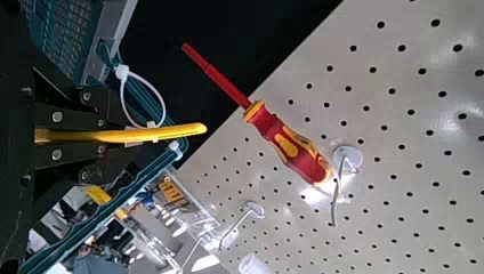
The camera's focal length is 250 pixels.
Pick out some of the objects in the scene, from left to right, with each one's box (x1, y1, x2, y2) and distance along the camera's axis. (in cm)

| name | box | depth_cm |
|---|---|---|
| red and yellow screwdriver | [182, 43, 331, 184] | 23.0 |
| metal pegboard hook | [218, 201, 266, 252] | 40.6 |
| metal pegboard hook | [331, 145, 363, 227] | 29.5 |

